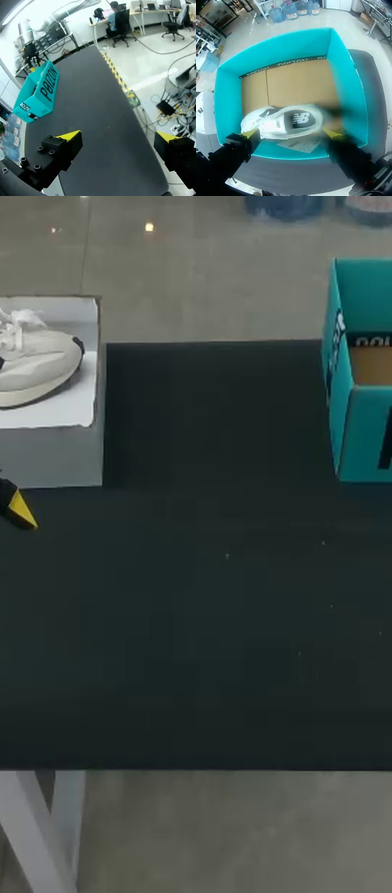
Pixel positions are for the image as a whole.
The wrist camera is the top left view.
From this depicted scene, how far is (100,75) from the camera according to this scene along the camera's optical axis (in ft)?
1.940

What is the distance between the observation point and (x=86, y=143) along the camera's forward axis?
0.374 m

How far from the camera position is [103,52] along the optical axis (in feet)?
7.946

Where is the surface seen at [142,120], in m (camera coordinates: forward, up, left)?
(1.021, -0.252, -0.473)

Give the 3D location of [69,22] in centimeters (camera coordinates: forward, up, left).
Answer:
(239.4, 218.3, 98.1)

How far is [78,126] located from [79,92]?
0.681ft

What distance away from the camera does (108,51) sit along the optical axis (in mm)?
2355

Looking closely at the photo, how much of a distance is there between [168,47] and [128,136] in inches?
94.18

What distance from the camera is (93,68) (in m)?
0.666

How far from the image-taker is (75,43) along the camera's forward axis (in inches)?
109.75

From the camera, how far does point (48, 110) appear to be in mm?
554

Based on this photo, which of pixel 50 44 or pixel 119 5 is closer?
pixel 119 5

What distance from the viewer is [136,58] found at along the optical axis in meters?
1.812

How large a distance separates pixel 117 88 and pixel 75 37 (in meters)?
3.069

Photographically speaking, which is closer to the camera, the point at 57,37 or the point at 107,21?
the point at 107,21

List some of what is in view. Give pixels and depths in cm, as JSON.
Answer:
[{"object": "shoebox", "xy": [39, 92], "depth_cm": 50.1}]

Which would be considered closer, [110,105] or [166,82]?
[110,105]

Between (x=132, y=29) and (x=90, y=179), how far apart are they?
3.874 m
